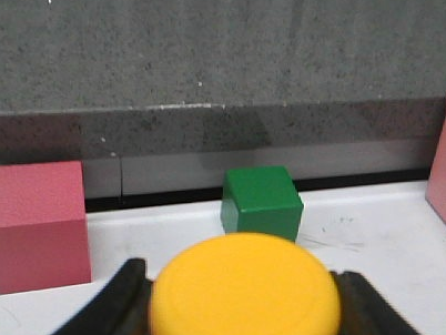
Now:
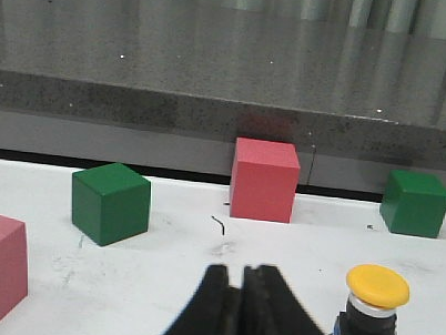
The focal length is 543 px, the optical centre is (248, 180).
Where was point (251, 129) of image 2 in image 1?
[11, 147]
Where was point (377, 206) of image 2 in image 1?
[218, 209]
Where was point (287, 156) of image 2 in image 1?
[66, 195]
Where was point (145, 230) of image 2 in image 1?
out of view
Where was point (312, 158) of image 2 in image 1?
[119, 163]
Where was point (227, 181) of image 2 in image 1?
hidden
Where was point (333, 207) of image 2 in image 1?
[157, 228]
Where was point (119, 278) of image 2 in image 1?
out of view
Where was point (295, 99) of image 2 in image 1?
[74, 85]
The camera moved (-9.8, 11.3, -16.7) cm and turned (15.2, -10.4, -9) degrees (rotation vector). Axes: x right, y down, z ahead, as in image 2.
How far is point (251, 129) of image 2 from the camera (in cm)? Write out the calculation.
In image 1: (11, 147)
Lens distortion: small
Without the rotation = (11, 147) rotated by (-15.2, 10.4, 9) degrees = (116, 262)
Disparity in x = 116 - 251 = -135 px
Pixels from centre = 116 - 248 = -132 px
Depth = (focal length × move right - pixels from centre × move ahead) / disparity = (543 × (-9.8) - (-132) × (-16.7)) / (-135) = (-5321.4 - 2204.4) / (-135) = -7525.8 / (-135) = 55.7 cm
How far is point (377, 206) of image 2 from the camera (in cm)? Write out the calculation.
In image 1: (218, 209)
Lens distortion: small
Without the rotation = (218, 209) rotated by (-15.2, 10.4, 9) degrees = (302, 362)
Disparity in y = 362 - 206 = 156 px
Pixels from centre = 362 - 180 = 182 px
Depth = (focal length × move down - pixels from centre × move ahead) / disparity = (543 × 11.3 - 182 × (-16.7)) / 156 = (6135.9 - (-3039.4)) / 156 = 9175.3 / 156 = 58.8 cm
